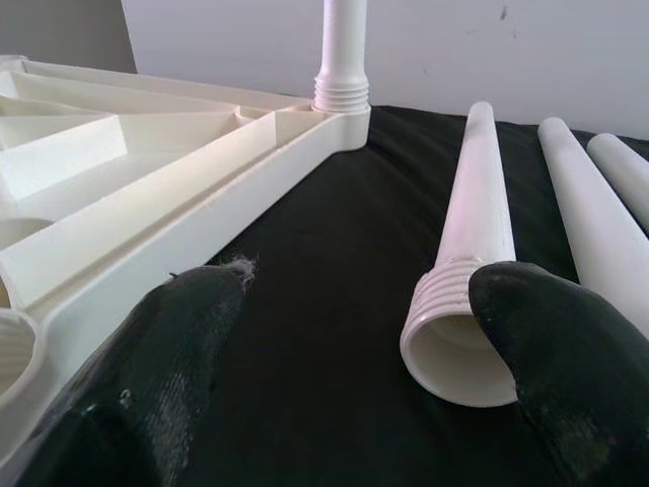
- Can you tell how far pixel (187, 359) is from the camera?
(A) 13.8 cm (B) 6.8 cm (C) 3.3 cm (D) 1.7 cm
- (B)
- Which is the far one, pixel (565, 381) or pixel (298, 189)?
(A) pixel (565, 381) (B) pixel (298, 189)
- (B)
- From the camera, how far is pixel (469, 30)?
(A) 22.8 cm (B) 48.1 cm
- (B)
